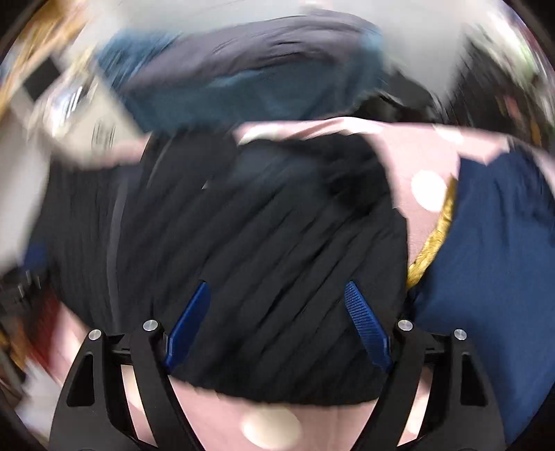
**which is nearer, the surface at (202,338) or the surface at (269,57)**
surface at (202,338)

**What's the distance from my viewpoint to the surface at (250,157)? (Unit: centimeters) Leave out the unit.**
27.9

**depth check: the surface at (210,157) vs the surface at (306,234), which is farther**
surface at (210,157)

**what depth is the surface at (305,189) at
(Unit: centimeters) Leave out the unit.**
24.1

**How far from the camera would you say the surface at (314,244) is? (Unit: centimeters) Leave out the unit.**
21.2

